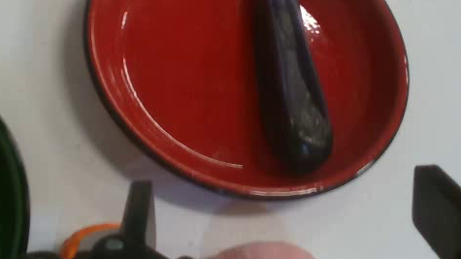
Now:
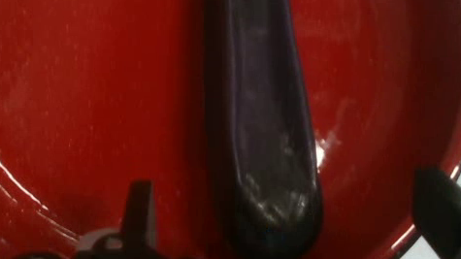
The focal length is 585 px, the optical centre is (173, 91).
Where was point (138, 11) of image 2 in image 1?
[216, 41]
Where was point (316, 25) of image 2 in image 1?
[314, 54]
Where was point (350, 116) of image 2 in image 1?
[337, 103]
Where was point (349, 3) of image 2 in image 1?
[331, 44]
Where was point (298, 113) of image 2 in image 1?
[315, 87]
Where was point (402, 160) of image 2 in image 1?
[368, 123]
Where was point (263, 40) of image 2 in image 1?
[294, 51]
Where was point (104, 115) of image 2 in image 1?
[202, 95]
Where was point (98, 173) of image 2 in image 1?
[201, 125]
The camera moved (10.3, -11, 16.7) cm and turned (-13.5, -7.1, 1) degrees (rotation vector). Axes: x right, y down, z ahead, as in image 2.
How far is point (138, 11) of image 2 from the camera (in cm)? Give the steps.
Same point in image 1: (216, 41)
Lens distortion: small
Without the rotation = (216, 41) rotated by (13.5, 7.1, -1) degrees = (292, -107)
Parallax in x = 292 - 138 = 154 px
Pixels from centre = 292 - 173 = 119 px
Depth = (focal length · move right - pixels from centre · move ahead) / parallax = (585 · 10.3 - 119 · 16.7) / 154 = (6025.5 - 1987.3) / 154 = 4038.2 / 154 = 26.2 cm
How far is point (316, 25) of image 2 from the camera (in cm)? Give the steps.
Same point in image 1: (314, 54)
Lens distortion: small
Without the rotation = (314, 54) rotated by (13.5, 7.1, -1) degrees = (400, -97)
Parallax in y = -97 - 25 = -122 px
Pixels from centre = -97 - 91 = -188 px
Depth = (focal length · move down - pixels from centre · move ahead) / parallax = (585 · (-11) - (-188) · 16.7) / (-122) = (-6435 - (-3139.6)) / (-122) = -3295.4 / (-122) = 27.0 cm
